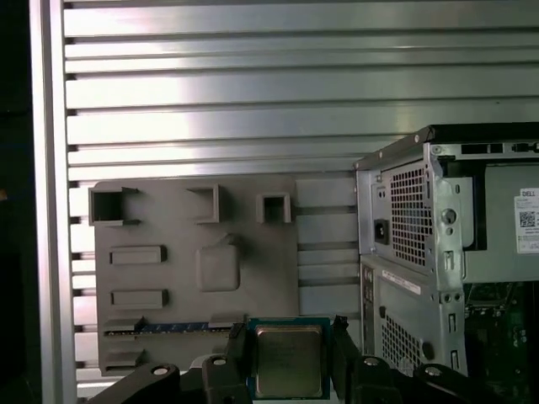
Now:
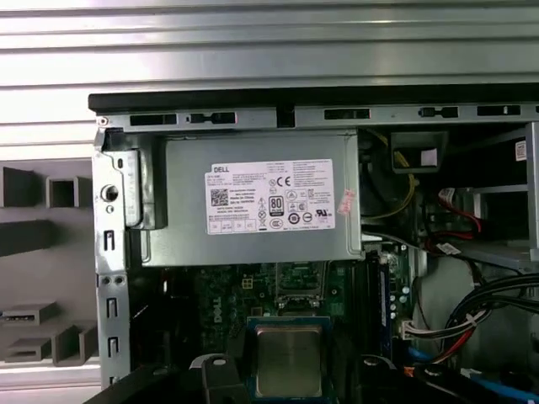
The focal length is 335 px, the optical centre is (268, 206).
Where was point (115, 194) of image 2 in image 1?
[454, 217]
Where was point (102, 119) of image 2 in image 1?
[435, 147]
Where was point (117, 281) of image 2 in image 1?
[456, 298]
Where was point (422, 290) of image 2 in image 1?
out of view
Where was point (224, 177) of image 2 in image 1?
[531, 200]
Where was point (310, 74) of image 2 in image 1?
[483, 95]
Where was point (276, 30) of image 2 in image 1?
[451, 53]
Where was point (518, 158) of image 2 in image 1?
out of view
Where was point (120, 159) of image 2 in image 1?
[457, 185]
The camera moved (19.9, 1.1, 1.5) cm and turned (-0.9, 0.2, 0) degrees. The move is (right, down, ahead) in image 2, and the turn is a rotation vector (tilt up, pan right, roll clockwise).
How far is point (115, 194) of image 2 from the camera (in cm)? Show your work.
Match in image 1: (454, 217)
Lens distortion: small
With the camera's turn undone = (454, 217) rotated by (0.9, -0.2, 0) degrees = (452, 212)
Shift in x = 452 − 115 = 337 px
Pixels from centre = 452 − 268 = 184 px
Depth = (focal length × move right − pixels from centre × move ahead) ÷ shift = (335 × 19.9 − 184 × 1.5) ÷ 337 = (6666.5 − 276) ÷ 337 = 6390.5 ÷ 337 = 19.0 cm
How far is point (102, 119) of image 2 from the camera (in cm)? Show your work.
Match in image 1: (435, 147)
Lens distortion: small
With the camera's turn undone = (435, 147) rotated by (0.9, -0.2, 0) degrees = (434, 142)
Shift in x = 434 − 102 = 332 px
Pixels from centre = 434 − 268 = 166 px
Depth = (focal length × move right − pixels from centre × move ahead) ÷ shift = (335 × 19.9 − 166 × 1.5) ÷ 332 = (6666.5 − 249) ÷ 332 = 6417.5 ÷ 332 = 19.3 cm
